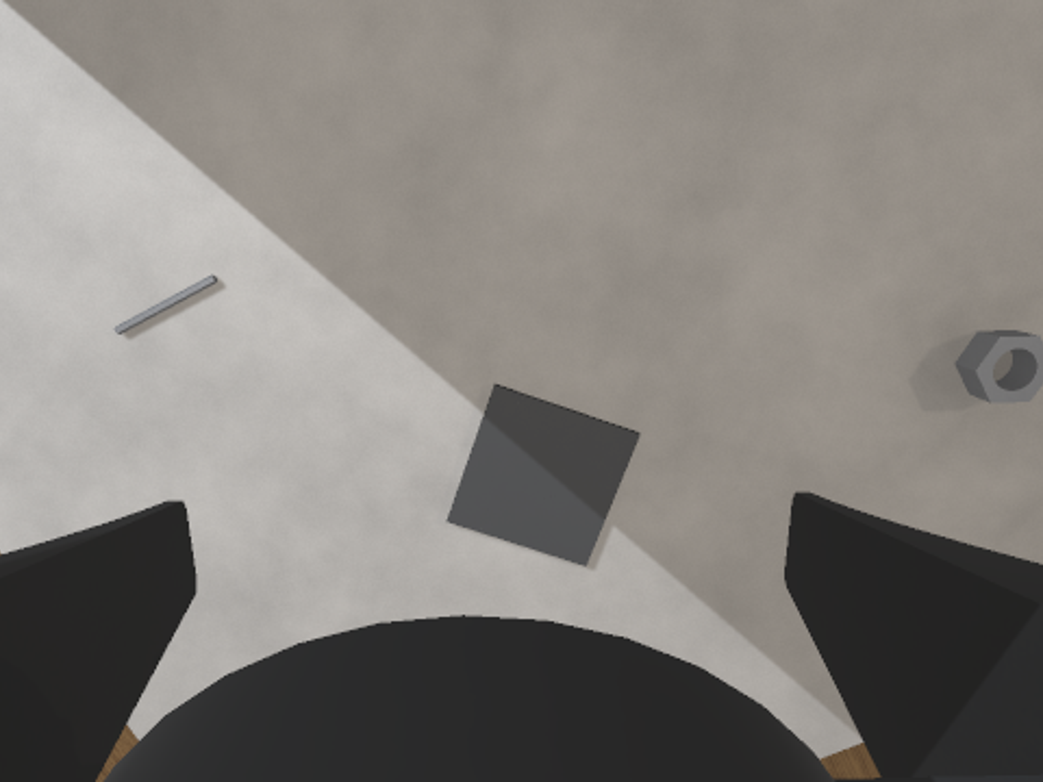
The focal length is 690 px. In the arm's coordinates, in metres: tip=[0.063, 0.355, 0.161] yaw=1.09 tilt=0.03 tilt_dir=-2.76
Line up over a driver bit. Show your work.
Driver bit: at (166, 305)
Spot straight below the gripper: (510, 356)
Offset right in the image ≈ -0.133 m
Offset up in the image ≈ 0.021 m
Image right, in the arm's axes = (cos(yaw), sin(yaw)) = (cos(1.09), sin(1.09)) = (0.462, 0.887)
Image up, in the arm's axes = (-sin(yaw), cos(yaw)) = (-0.887, 0.462)
Move = offset right × image right + offset up × image up = -0.133 × (0.462, 0.887) + 0.021 × (-0.887, 0.462) = (-0.080, -0.108) m
Goal = tip + move = (0.063, 0.355) + (-0.080, -0.108) = (-0.017, 0.247) m
Distance to move = √((-0.080)² + (-0.108)²) = 0.134 m
Lined up before the move (within 0.02 m)? 0.134 ≥ 0.02, so no
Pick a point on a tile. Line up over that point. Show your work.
Tile: at (542, 474)
Spot straight below the gripper: (510, 356)
Offset right in the image ≈ 0.013 m
Offset up in the image ≈ -0.049 m
Image right, in the arm's axes = (cos(yaw), sin(yaw)) = (cos(1.09), sin(1.09)) = (0.462, 0.887)
Image up, in the arm's axes = (-sin(yaw), cos(yaw)) = (-0.887, 0.462)
Move = offset right × image right + offset up × image up = 0.013 × (0.462, 0.887) + (-0.049) × (-0.887, 0.462) = (0.049, -0.011) m
Goal = tip + move = (0.063, 0.355) + (0.049, -0.011) = (0.112, 0.344) m
Distance to move = √(0.049² + (-0.011)²) = 0.050 m
Lined up before the move (within 0.02 m)? 0.050 ≥ 0.02, so no
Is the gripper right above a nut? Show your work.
Nut: at (1018, 374)
Spot straight below the gripper: (510, 356)
Offset right in the image ≈ 0.199 m
Offset up in the image ≈ -0.008 m
Image right, in the arm's axes = (cos(yaw), sin(yaw)) = (cos(1.09), sin(1.09)) = (0.462, 0.887)
Image up, in the arm's axes = (-sin(yaw), cos(yaw)) = (-0.887, 0.462)
Move = offset right × image right + offset up × image up = 0.199 × (0.462, 0.887) + (-0.008) × (-0.887, 0.462) = (0.099, 0.173) m
Goal = tip + move = (0.063, 0.355) + (0.099, 0.173) = (0.162, 0.528) m
Distance to move = √(0.099² + 0.173²) = 0.199 m
Lined up (within 0.02 m)? 0.199 ≥ 0.02, so no
